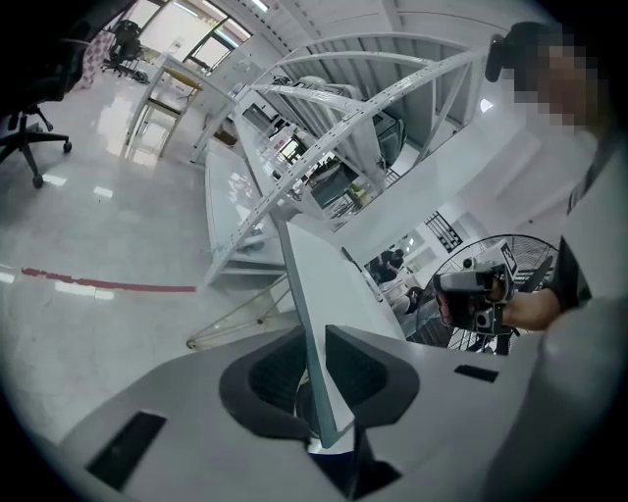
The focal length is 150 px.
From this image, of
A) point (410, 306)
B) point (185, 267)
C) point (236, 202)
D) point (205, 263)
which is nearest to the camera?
point (185, 267)

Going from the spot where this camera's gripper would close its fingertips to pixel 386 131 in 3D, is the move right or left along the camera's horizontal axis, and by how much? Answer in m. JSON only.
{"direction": "right", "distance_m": 0.304}

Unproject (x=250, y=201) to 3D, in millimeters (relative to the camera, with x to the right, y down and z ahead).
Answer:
(-537, -442, 1191)

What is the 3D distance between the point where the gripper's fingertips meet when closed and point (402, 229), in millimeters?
728

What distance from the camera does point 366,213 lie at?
0.759m

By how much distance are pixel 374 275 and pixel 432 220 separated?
12.459 ft

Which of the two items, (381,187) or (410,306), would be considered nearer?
(381,187)

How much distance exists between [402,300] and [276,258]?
1.816m

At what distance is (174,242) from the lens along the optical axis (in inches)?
25.25

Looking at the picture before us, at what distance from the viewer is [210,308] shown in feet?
1.996

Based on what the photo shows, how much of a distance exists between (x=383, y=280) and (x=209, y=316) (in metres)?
3.110

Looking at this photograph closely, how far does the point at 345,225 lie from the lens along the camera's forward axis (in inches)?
31.89

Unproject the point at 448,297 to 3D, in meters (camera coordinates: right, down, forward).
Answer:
(0.213, 0.071, 0.179)

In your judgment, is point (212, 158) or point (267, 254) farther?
point (212, 158)

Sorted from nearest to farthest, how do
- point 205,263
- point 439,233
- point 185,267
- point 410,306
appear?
point 185,267 < point 205,263 < point 410,306 < point 439,233

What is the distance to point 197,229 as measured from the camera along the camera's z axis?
32.02 inches

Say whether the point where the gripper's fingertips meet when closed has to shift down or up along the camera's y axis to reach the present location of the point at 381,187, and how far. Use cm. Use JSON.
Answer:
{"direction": "up", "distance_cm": 43.6}

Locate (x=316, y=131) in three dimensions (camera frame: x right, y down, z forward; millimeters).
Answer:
(29, -992, 1020)

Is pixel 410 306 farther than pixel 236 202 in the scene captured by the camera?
Yes

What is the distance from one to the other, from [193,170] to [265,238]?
1.255 metres

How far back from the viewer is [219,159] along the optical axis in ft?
4.046

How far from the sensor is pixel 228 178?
1133mm

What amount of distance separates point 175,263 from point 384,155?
1.165 m

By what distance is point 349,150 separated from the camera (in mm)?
821

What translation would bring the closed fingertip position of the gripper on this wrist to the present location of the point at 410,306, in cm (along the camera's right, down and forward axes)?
(128.5, 66.3, 158.8)

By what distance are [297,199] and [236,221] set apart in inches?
19.23

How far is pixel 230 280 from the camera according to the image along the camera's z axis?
2.587 ft
